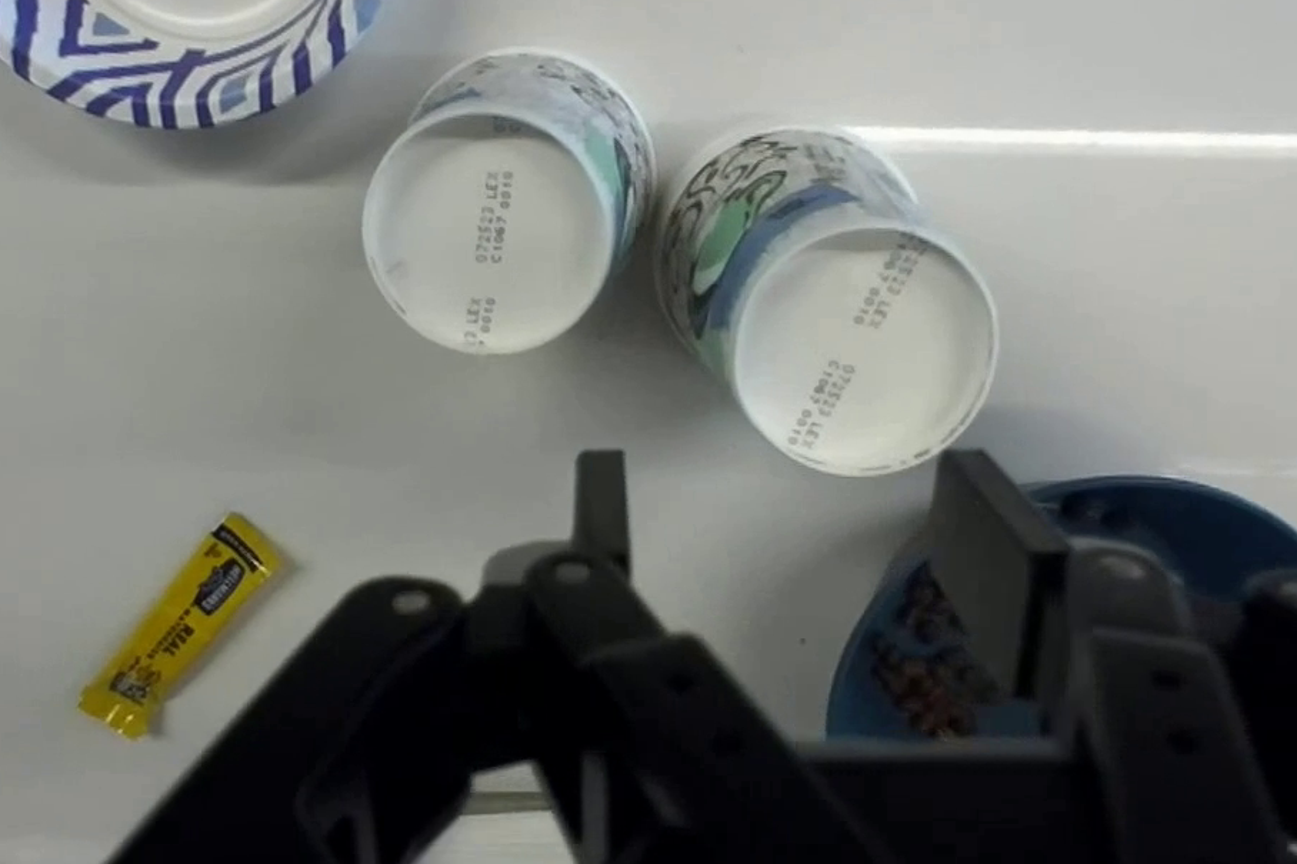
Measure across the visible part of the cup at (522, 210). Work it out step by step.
Physical size ≈ 6.1 cm
Edge pixels: (403, 134), (615, 271)
Size in the image = √((615 - 403)² + (271 - 134)²) = 252 px
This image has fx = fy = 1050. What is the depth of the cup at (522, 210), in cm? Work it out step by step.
Depth = focal length · physical size / size in the image = 1050 · 6.1 / 252 = 25.4 cm
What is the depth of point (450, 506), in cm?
39.9
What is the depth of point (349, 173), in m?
0.361
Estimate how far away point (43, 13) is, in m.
0.324
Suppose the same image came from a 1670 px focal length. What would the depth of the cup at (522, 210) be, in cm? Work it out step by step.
Depth = focal length · physical size / size in the image = 1670 · 6.1 / 252 = 40.4 cm
